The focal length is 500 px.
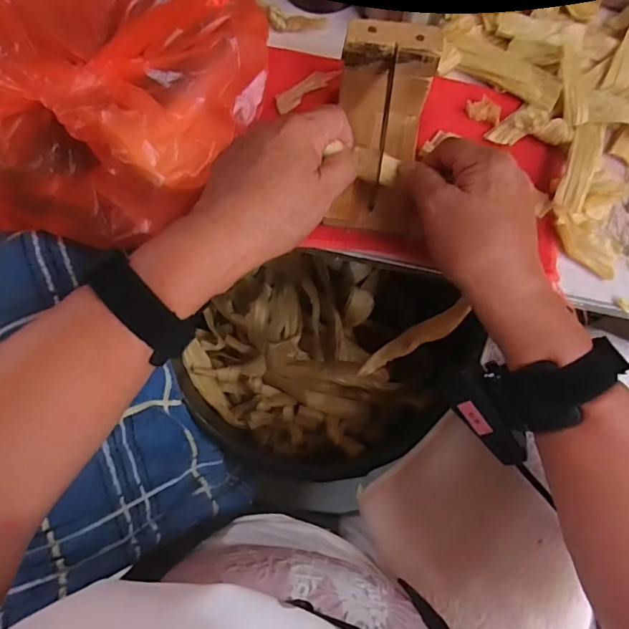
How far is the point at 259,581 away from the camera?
0.932 ft

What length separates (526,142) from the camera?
37.4cm

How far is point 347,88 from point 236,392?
341mm

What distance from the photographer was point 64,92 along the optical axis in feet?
0.998

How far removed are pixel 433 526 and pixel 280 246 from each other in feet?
0.776

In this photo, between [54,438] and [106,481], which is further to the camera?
[106,481]

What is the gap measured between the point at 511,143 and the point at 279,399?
0.324m

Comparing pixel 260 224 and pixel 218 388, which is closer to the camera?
pixel 260 224

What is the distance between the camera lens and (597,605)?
0.904ft

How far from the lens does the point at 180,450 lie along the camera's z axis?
16.41 inches

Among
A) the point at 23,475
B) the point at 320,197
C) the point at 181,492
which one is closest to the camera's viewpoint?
the point at 23,475

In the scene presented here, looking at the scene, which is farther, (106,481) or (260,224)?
(106,481)

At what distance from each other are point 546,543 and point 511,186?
23.8 cm

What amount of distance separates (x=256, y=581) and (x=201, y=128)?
288 millimetres

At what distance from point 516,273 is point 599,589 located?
17.5 cm

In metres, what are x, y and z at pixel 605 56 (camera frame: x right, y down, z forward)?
(0.223, -0.197, 0.385)

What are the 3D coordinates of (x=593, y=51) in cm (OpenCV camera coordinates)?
(21.5, -20.2, 38.6)

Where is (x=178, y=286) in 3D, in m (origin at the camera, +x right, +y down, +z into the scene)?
(-0.071, -0.015, 0.262)

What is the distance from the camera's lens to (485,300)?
0.277 metres

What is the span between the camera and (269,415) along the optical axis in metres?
0.534

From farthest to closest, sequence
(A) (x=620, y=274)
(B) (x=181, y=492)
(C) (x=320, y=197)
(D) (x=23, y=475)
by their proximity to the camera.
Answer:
1. (B) (x=181, y=492)
2. (A) (x=620, y=274)
3. (C) (x=320, y=197)
4. (D) (x=23, y=475)

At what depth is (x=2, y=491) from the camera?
0.241 m

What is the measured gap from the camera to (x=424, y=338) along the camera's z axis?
1.225 feet
